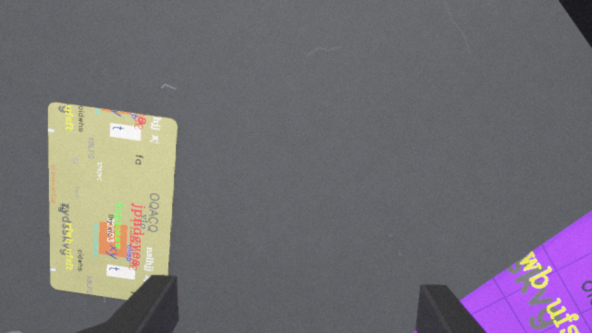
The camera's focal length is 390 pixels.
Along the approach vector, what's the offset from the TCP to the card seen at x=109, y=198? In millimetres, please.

Around 64 millimetres

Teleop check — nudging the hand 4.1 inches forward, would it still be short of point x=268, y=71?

Nope

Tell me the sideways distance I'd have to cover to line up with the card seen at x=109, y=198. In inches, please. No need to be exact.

Left by 3 inches

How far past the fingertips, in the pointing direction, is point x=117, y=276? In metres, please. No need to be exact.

Around 0.06 metres

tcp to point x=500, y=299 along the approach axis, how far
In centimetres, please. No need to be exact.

Around 6 centimetres

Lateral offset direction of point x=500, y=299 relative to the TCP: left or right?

Right

